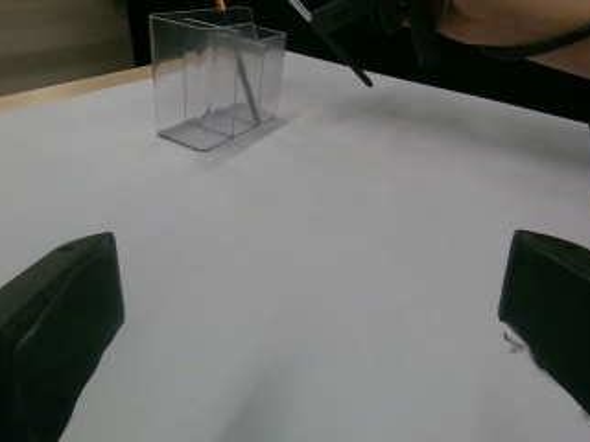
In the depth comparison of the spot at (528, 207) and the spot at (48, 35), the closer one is the spot at (528, 207).
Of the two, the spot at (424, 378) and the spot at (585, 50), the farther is the spot at (585, 50).
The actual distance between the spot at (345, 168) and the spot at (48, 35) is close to 142 centimeters.
